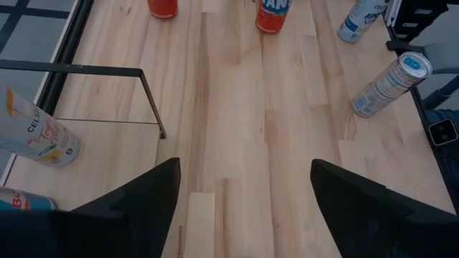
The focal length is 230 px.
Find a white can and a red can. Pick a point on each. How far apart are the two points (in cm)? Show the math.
White can: at (36, 137), depth ≈ 26.0 cm
Red can: at (268, 14), depth ≈ 49.3 cm
Gap across the image ≈ 39.4 cm
Depth gap = 49.3 - 26.0 = 23.3 cm
Distance = √(gap across the image² + depth gap²) = √(39.4² + 23.3²) = 45.8 cm
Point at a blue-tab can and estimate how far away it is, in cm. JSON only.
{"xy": [16, 200], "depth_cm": 23.9}
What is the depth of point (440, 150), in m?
0.448
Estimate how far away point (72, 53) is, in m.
0.468
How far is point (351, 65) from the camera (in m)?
0.531
